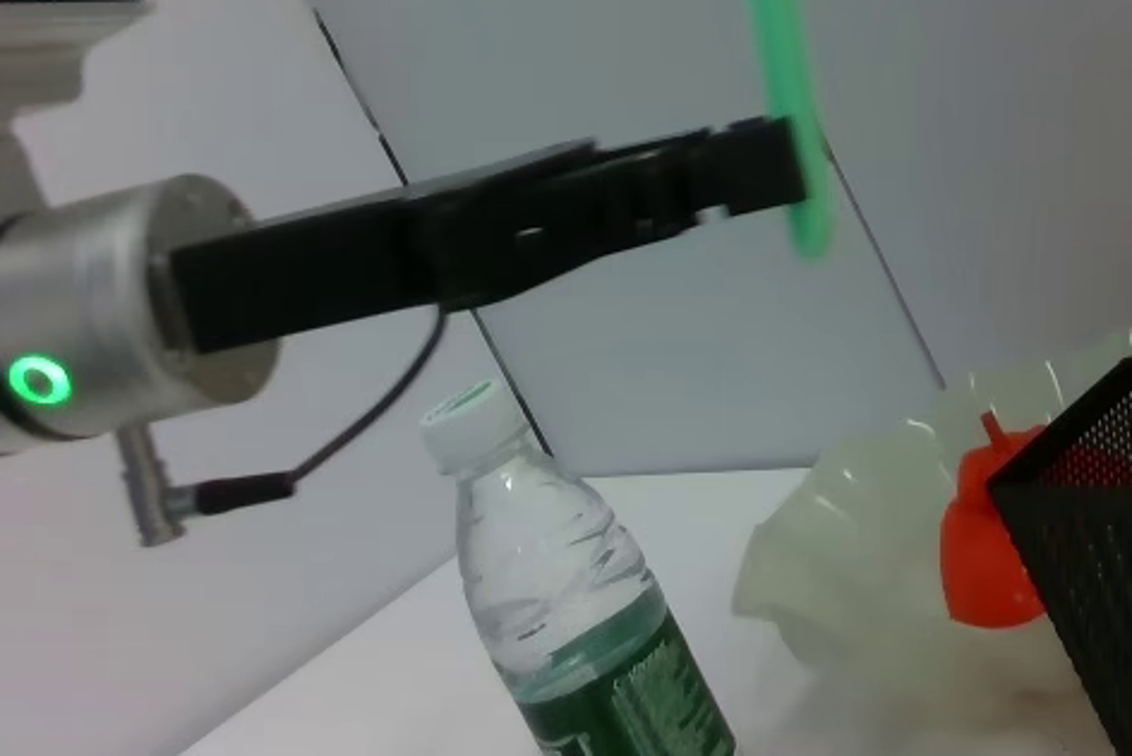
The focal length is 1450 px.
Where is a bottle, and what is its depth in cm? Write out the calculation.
Pixel: (567, 601)
Opposite edges: (478, 632), (639, 552)
Size in the image = √((639 − 478)² + (632 − 552)²) = 180 px
Actual size ≈ 5.9 cm
Distance = focal length × actual size ÷ size in the image = 1450 × 5.9 ÷ 180 = 47.5 cm
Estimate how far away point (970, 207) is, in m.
0.651
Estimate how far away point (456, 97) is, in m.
0.905
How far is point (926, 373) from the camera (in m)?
0.721
